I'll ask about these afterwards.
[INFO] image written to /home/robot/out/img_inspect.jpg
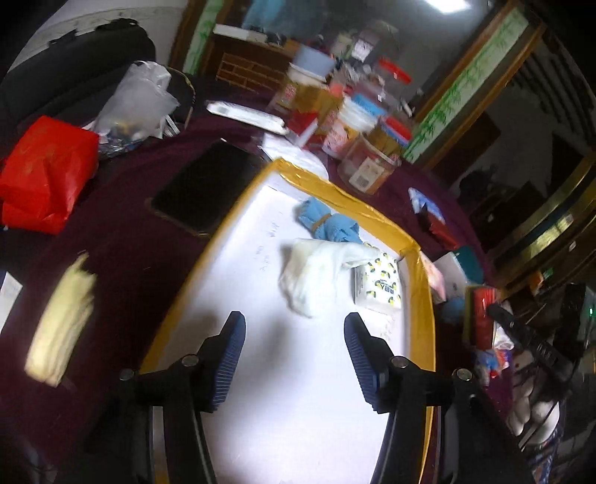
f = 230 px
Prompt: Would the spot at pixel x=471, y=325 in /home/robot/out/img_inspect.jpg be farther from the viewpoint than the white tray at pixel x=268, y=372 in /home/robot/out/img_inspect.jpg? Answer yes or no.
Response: yes

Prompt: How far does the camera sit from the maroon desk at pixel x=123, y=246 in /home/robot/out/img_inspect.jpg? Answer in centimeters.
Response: 15 cm

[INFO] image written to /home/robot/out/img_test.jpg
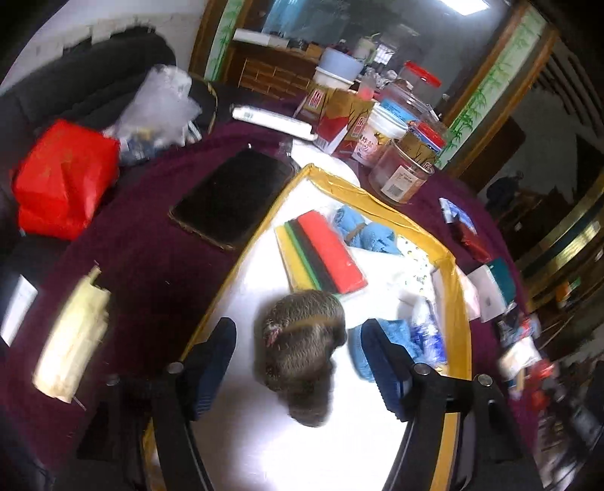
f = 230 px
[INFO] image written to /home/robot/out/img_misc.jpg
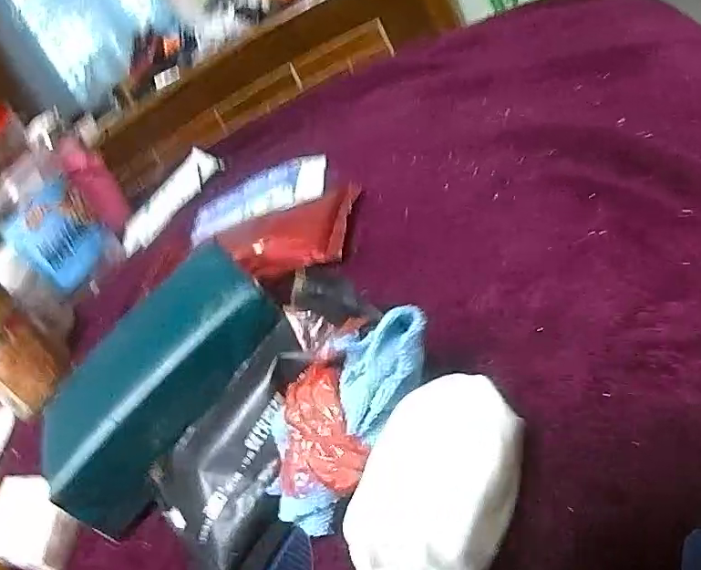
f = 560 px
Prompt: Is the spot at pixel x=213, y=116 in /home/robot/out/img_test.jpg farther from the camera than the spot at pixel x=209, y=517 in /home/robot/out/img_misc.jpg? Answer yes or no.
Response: yes

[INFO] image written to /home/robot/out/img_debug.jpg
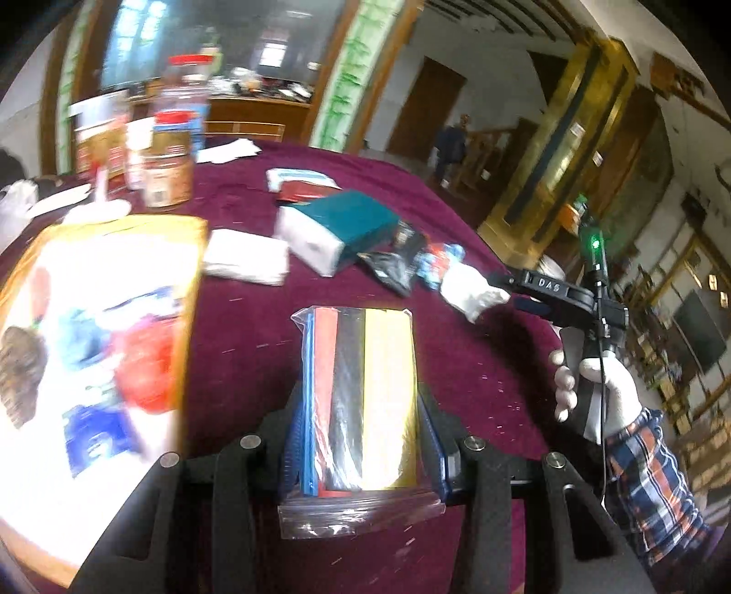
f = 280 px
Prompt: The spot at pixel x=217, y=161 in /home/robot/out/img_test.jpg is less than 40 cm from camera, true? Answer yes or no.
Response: yes

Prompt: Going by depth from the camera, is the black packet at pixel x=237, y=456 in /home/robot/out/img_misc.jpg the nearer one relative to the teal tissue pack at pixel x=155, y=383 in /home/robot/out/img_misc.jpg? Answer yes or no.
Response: yes

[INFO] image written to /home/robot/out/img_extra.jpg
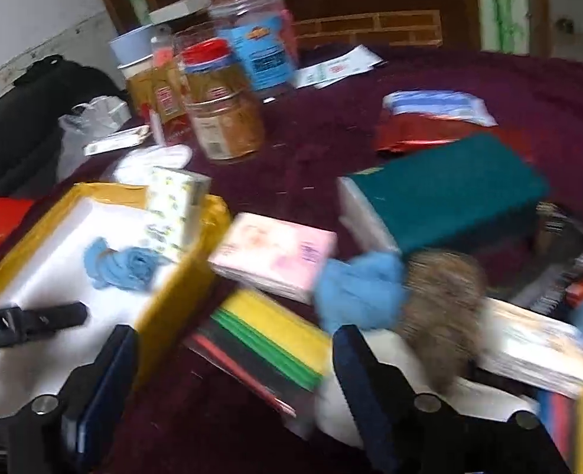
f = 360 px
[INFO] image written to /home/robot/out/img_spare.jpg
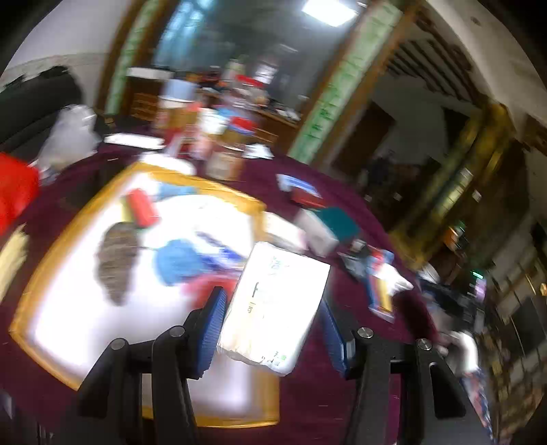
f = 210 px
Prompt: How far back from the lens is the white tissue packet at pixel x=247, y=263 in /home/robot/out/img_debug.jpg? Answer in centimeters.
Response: 25 cm

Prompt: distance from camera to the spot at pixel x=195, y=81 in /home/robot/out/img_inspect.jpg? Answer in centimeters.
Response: 86 cm

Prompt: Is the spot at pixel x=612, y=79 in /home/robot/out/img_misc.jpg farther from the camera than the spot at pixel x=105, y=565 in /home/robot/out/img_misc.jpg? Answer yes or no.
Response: yes

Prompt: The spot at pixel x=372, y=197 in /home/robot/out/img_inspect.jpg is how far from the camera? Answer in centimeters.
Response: 39 cm

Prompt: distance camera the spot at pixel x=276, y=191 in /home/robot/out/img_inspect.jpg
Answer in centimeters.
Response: 27 cm

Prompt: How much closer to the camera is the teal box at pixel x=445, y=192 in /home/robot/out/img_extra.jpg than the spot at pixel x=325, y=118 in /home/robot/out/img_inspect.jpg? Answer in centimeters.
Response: 9 cm

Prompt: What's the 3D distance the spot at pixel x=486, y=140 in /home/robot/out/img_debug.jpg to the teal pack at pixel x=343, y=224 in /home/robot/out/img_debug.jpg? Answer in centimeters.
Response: 344 cm

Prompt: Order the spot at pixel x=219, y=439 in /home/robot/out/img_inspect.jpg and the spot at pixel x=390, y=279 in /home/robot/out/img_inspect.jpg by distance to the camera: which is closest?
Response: the spot at pixel x=219, y=439 in /home/robot/out/img_inspect.jpg

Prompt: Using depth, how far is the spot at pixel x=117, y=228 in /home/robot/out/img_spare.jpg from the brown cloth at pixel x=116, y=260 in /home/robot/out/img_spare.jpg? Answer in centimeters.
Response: 4 cm

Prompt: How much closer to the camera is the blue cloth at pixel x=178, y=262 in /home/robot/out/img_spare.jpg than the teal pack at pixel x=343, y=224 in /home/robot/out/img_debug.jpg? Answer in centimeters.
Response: 9 cm

